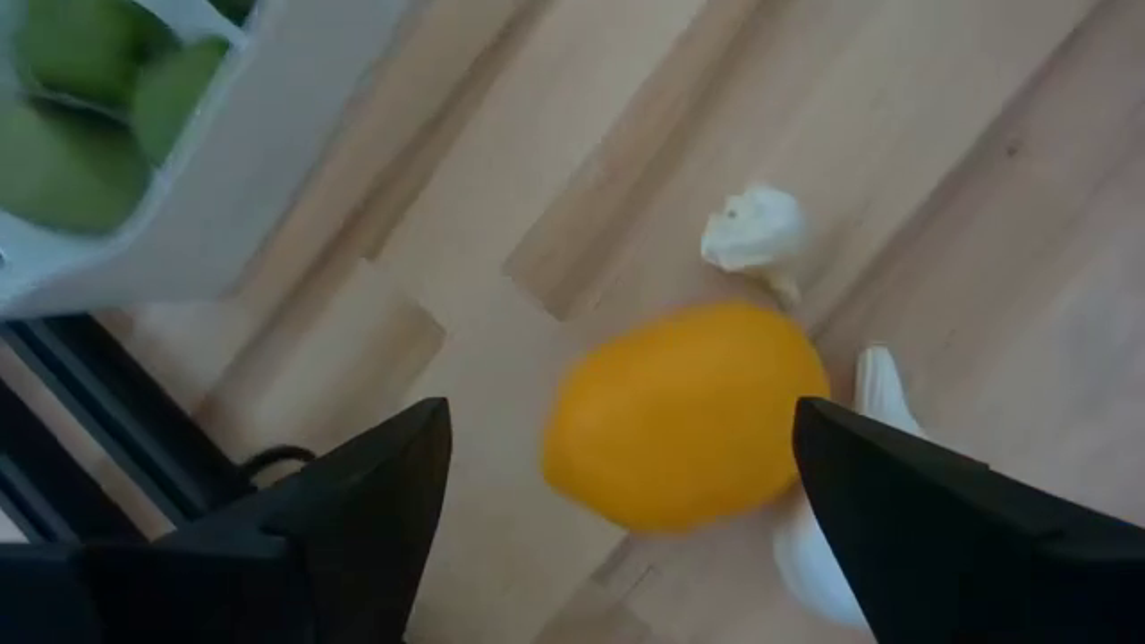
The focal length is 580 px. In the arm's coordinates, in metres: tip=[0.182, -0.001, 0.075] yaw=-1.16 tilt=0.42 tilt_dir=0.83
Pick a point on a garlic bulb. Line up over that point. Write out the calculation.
Garlic bulb: pixel (754, 242)
Spot straight below the gripper: (644, 407)
Offset right in the picture ≈ 0.030 m
Offset up in the picture ≈ 0.044 m
Picture right, in the arm's axes = (cos(yaw), sin(yaw)) = (cos(-1.16), sin(-1.16)) = (0.399, -0.917)
Picture up, in the arm's axes = (-sin(yaw), cos(yaw)) = (0.917, 0.399)
Move = offset right × picture right + offset up × picture up = 0.030 × (0.399, -0.917) + 0.044 × (0.917, 0.399) = (0.052, -0.010) m
New position = tip + move = (0.182, -0.001) + (0.052, -0.010) = (0.234, -0.011) m
Length of the move = √(0.052² + (-0.010)²) = 0.053 m
Lined up before the move (within 0.02 m)? 0.053 ≥ 0.02, so no
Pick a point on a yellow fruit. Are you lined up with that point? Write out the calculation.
Yellow fruit: pixel (670, 455)
Spot straight below the gripper: (644, 407)
Offset right in the picture ≈ 0.006 m
Offset up in the picture ≈ -0.013 m
Picture right, in the arm's axes = (cos(yaw), sin(yaw)) = (cos(-1.16), sin(-1.16)) = (0.399, -0.917)
Picture up, in the arm's axes = (-sin(yaw), cos(yaw)) = (0.917, 0.399)
Move = offset right × picture right + offset up × picture up = 0.006 × (0.399, -0.917) + (-0.013) × (0.917, 0.399) = (-0.010, -0.011) m
New position = tip + move = (0.182, -0.001) + (-0.010, -0.011) = (0.172, -0.012) m
Length of the move = √((-0.010)² + (-0.011)²) = 0.015 m
Lined up (within 0.02 m)? 0.015 < 0.02, so yes
